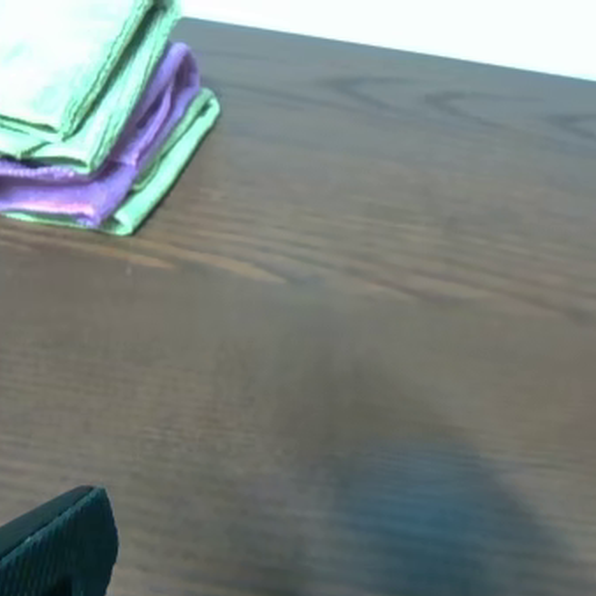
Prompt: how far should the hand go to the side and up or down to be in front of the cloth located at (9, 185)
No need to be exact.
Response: 19 cm to the left and 0 cm up

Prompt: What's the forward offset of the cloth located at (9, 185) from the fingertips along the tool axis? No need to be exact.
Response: 22 cm

